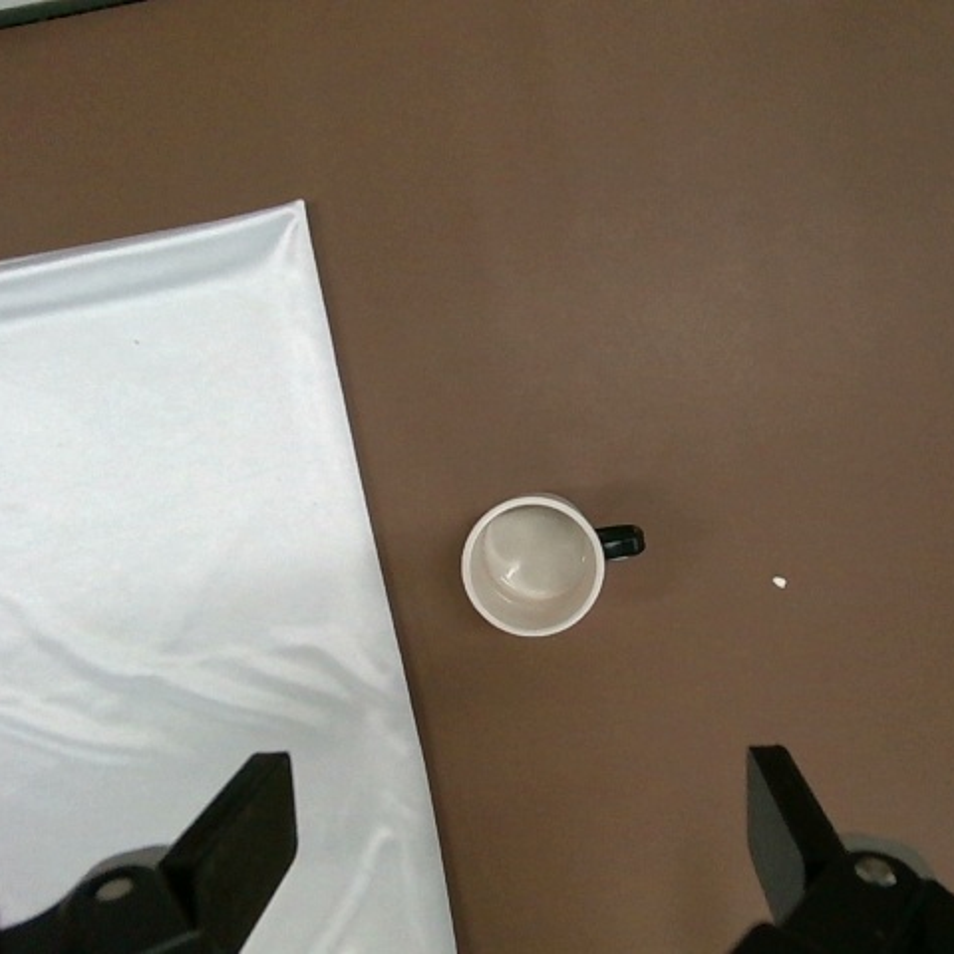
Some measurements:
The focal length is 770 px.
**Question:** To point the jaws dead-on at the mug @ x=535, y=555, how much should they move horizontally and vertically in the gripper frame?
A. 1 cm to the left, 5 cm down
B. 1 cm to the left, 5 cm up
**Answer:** A

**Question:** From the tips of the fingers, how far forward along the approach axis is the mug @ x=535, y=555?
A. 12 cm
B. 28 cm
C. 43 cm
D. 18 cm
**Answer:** C

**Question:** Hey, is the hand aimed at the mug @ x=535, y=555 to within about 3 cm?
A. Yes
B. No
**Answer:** B

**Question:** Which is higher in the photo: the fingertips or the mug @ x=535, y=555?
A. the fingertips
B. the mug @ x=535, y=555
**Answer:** B

